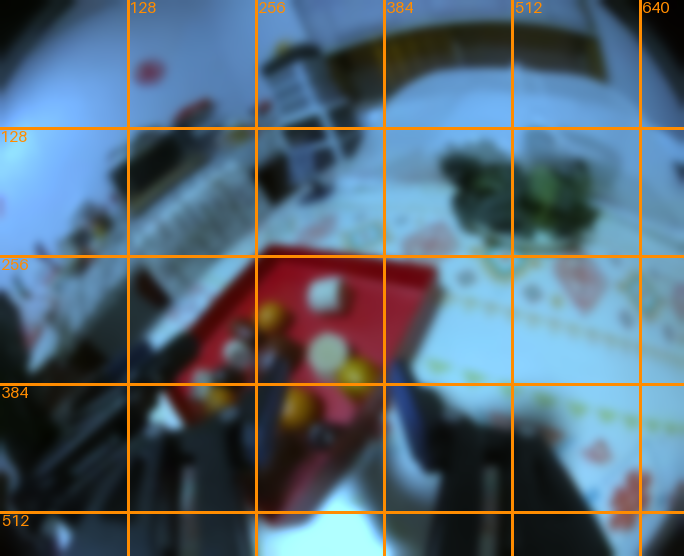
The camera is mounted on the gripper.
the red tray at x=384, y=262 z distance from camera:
241 mm.
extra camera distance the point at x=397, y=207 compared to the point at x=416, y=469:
234 mm.
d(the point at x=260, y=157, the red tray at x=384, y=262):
1420 mm.
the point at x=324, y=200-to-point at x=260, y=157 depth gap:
849 mm.
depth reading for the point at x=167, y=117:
1156 mm.
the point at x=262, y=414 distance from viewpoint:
76 mm.
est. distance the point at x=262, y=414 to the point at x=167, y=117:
1968 mm.
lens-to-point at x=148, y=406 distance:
87 mm.
